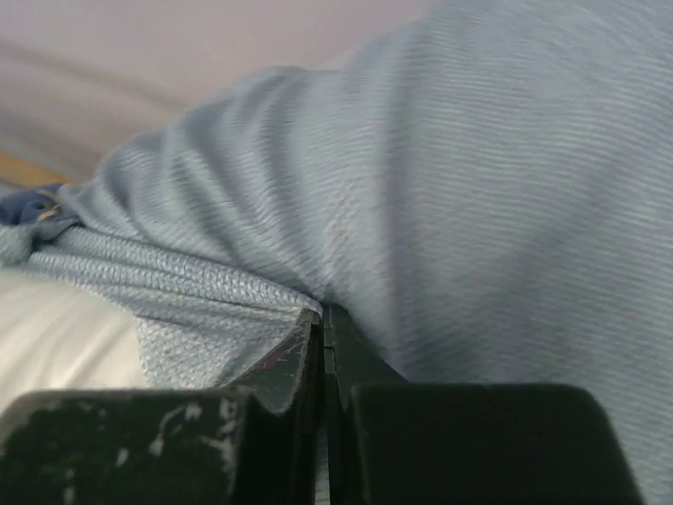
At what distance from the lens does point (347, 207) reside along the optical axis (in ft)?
0.452

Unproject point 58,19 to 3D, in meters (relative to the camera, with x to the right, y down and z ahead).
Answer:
(-0.335, -0.286, 0.489)

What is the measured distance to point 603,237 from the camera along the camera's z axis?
0.401 feet

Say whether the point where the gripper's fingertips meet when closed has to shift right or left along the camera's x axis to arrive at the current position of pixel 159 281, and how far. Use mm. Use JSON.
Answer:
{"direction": "left", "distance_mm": 64}

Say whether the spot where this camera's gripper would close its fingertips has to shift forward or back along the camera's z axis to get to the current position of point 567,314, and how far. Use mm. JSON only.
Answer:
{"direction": "back", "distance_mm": 26}

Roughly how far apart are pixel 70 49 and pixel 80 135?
218mm

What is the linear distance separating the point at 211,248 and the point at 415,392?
0.436ft

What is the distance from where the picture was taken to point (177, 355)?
0.146 m

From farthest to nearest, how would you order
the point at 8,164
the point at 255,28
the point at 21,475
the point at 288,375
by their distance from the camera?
the point at 8,164, the point at 255,28, the point at 288,375, the point at 21,475

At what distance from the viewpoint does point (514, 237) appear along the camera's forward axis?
0.420 ft

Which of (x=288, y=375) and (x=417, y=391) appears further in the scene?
(x=288, y=375)

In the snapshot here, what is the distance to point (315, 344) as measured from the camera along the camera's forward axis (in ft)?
0.340

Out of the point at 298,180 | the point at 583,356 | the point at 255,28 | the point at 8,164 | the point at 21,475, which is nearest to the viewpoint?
the point at 21,475

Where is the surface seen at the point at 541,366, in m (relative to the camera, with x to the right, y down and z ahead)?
(0.063, 0.034, 0.123)

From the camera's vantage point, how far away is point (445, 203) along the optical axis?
0.448 ft

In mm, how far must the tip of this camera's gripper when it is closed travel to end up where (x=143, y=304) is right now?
70

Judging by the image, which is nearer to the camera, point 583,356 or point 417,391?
point 417,391

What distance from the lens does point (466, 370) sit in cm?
12.8

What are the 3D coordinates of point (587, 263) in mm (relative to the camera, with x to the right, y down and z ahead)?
(77, 3, 123)

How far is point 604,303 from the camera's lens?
120 mm

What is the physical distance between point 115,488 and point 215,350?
0.118 m

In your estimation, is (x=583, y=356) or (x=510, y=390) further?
(x=583, y=356)

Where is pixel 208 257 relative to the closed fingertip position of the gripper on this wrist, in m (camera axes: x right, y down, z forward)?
(-0.044, -0.019, 0.007)

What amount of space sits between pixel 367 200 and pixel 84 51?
0.583 metres

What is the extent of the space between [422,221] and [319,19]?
0.432 meters

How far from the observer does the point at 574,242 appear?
124 millimetres

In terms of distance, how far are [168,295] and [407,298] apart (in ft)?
0.295
